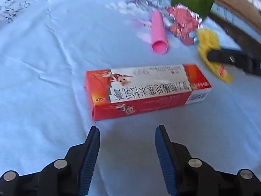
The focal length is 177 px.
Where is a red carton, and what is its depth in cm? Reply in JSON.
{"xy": [146, 90], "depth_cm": 16.4}
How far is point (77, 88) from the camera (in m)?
0.18
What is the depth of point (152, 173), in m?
0.14
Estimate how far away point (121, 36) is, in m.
0.25
